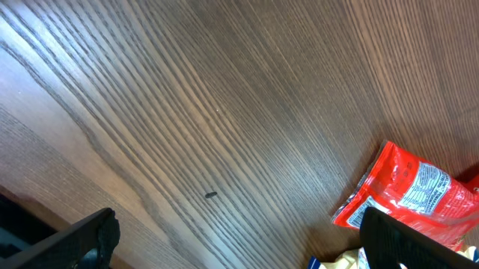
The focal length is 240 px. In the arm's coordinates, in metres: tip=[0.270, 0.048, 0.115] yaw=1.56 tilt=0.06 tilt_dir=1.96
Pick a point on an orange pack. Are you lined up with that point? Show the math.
Orange pack: at (405, 187)
Spot straight below the gripper: (231, 111)
Gap right in the image ≈ 0.171 m
Gap up in the image ≈ -0.074 m
Image right, in the arm's axes = (cos(yaw), sin(yaw)) = (cos(1.56), sin(1.56)) = (0.011, 1.000)
Image up, in the arm's axes = (-sin(yaw), cos(yaw)) = (-1.000, 0.011)
Move = gap right × image right + gap up × image up = 0.171 × (0.011, 1.000) + (-0.074) × (-1.000, 0.011) = (0.076, 0.170) m
New position = tip + move = (0.270, 0.048) + (0.076, 0.170) = (0.346, 0.218) m
Distance to move = √(0.076² + 0.170²) = 0.186 m
Lined up (within 0.02 m)? 0.186 ≥ 0.02, so no
